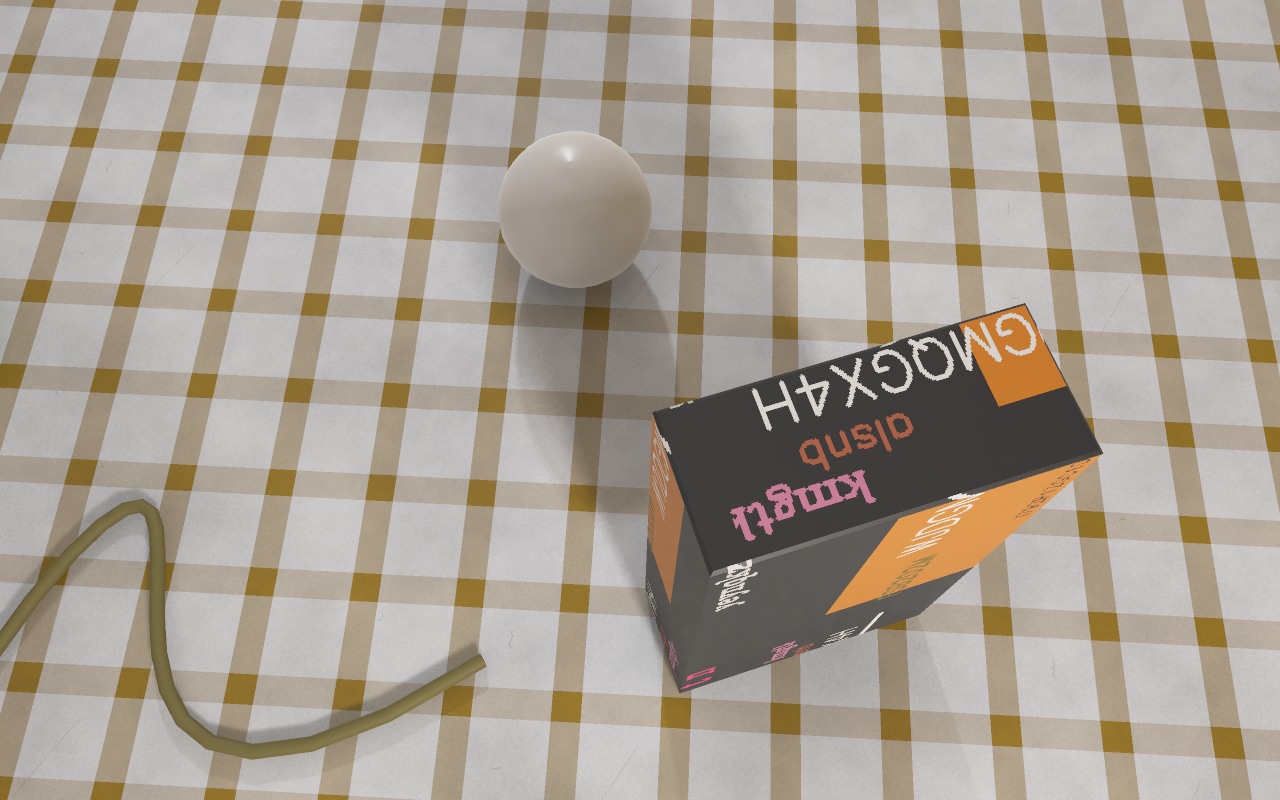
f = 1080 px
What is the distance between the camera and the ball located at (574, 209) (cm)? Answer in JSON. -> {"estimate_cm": 37.0}
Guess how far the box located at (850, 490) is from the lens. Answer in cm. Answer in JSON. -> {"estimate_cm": 21.8}
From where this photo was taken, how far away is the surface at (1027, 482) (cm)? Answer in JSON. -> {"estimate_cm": 22.5}
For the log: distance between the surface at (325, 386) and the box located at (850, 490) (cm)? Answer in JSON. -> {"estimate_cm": 24.3}
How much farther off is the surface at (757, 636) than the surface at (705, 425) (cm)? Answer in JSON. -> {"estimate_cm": 7.5}
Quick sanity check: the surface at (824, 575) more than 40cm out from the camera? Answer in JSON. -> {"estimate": false}
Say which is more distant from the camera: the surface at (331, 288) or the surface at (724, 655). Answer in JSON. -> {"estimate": "surface at (331, 288)"}
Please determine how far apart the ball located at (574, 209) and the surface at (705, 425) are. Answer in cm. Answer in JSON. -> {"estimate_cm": 16.6}
